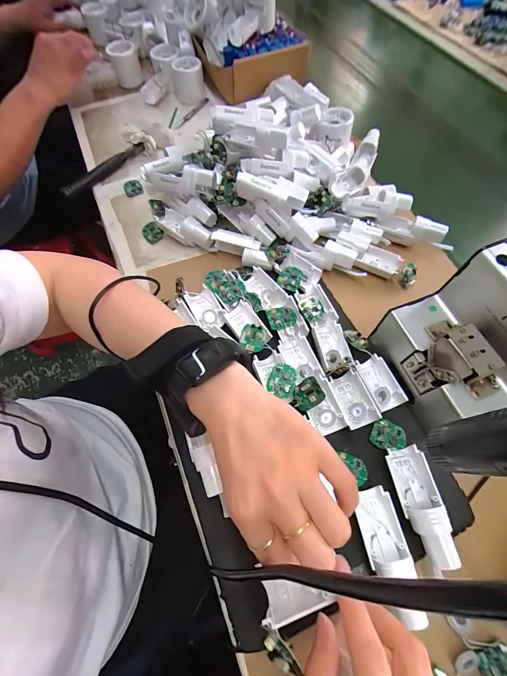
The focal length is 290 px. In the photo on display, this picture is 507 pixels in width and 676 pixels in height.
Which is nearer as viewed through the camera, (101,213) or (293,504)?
(293,504)

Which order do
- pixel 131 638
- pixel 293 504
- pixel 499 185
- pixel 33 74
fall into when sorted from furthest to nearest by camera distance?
pixel 499 185, pixel 33 74, pixel 131 638, pixel 293 504

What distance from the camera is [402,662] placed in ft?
0.518

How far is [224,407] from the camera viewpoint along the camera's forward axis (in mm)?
200

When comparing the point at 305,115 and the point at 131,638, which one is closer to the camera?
the point at 131,638

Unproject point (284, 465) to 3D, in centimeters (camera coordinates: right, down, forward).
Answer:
(1.8, 7.5, 16.8)

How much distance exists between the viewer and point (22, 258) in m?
0.245

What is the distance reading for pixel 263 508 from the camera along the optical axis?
0.158 metres

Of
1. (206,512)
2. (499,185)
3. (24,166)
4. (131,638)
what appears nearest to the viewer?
(206,512)

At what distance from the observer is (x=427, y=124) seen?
4.117 ft

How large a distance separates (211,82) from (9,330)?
2.213 feet

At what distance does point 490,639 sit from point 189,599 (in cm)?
33.3

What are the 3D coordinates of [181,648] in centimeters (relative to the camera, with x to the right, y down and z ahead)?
(-10.2, 43.9, 40.8)

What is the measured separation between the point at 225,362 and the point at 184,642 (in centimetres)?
46.7

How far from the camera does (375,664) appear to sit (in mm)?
144

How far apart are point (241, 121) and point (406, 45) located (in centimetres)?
90.7

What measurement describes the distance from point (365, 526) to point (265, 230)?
357 millimetres

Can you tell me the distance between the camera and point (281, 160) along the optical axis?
15.19 inches

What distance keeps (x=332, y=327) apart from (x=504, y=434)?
21.5 centimetres

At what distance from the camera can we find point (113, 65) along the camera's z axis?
606 millimetres

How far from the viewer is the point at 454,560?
227 mm

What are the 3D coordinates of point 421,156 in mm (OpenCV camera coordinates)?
(824, -893, 1419)

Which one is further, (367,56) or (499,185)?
(367,56)
